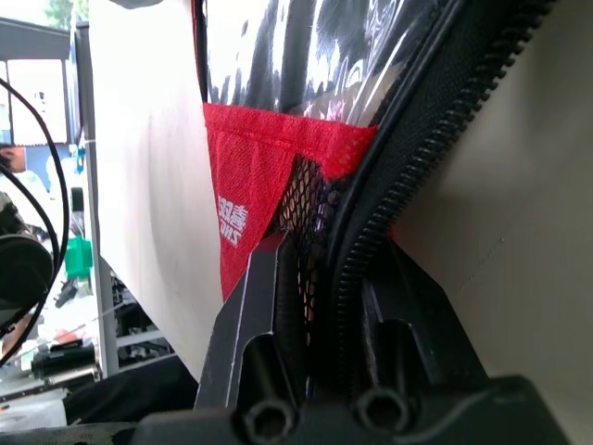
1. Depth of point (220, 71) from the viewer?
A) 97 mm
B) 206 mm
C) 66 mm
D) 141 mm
D
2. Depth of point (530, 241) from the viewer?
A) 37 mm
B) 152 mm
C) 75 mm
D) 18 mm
C
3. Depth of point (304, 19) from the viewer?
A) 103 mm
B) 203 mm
A
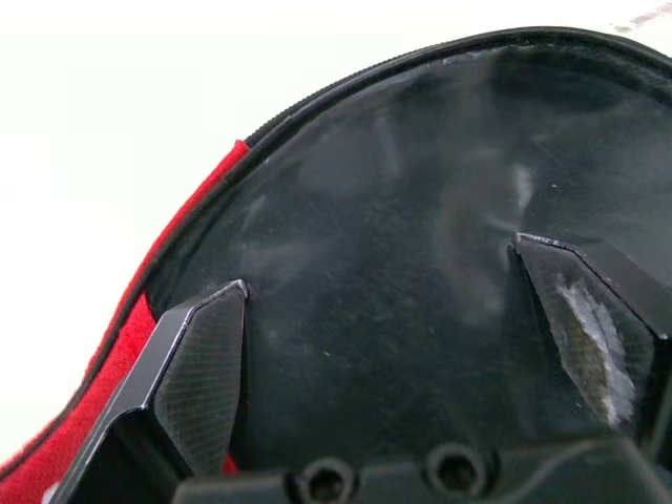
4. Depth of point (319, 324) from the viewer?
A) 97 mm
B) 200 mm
A
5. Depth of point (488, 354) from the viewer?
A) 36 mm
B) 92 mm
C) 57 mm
B
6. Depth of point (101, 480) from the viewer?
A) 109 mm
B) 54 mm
B
